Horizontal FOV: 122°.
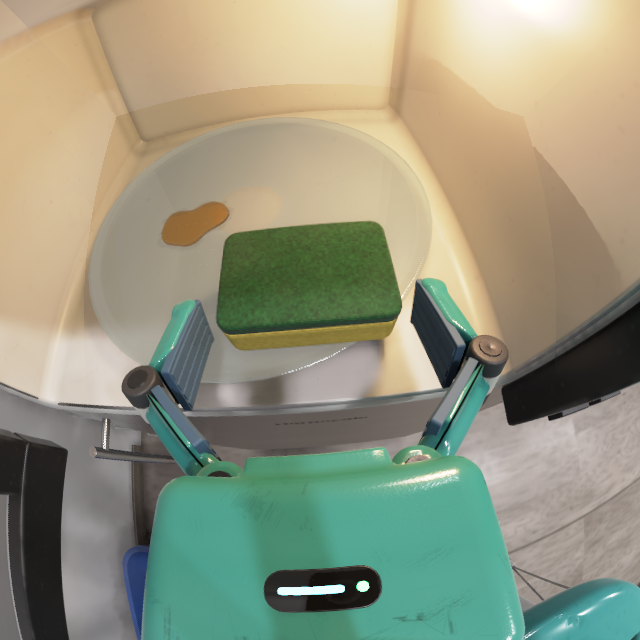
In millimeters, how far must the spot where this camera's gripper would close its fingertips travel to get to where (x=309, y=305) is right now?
11

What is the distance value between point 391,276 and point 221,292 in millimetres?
89

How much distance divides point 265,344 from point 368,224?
0.299 ft

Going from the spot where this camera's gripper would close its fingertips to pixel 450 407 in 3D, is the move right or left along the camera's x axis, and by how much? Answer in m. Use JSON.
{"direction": "right", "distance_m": 0.041}

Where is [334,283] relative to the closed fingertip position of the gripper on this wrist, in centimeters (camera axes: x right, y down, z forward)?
(1.2, -1.3, 1.6)

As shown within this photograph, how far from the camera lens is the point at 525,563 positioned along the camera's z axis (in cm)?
69.7

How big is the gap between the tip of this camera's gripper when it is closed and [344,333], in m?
0.03

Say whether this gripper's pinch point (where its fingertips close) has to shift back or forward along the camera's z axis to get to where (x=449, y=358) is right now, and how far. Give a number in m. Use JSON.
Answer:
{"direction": "back", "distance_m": 0.035}

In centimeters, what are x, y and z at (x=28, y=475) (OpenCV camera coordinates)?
(-21.5, 11.5, 12.5)

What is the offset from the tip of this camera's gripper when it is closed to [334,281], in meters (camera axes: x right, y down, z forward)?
(0.012, -0.015, 0.016)

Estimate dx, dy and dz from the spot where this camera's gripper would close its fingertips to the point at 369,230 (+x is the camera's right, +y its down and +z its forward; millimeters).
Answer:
(34, -47, 31)

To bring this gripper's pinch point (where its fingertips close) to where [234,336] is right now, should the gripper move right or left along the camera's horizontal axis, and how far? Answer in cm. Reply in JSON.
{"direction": "left", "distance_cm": 3.9}

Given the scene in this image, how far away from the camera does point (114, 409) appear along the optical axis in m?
0.17

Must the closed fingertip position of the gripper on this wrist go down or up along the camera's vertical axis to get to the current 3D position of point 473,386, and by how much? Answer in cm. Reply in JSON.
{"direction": "down", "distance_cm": 2.5}

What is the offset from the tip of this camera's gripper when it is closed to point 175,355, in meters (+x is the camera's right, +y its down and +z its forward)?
(-0.048, 0.018, -0.036)

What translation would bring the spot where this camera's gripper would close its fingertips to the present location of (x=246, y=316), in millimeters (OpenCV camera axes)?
(-31, 3, 9)

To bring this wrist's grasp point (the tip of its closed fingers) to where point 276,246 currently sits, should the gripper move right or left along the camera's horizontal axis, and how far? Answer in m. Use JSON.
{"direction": "left", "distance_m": 0.019}

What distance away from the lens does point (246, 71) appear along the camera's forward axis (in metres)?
0.24

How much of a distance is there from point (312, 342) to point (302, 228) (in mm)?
66

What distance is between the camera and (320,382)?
173 mm
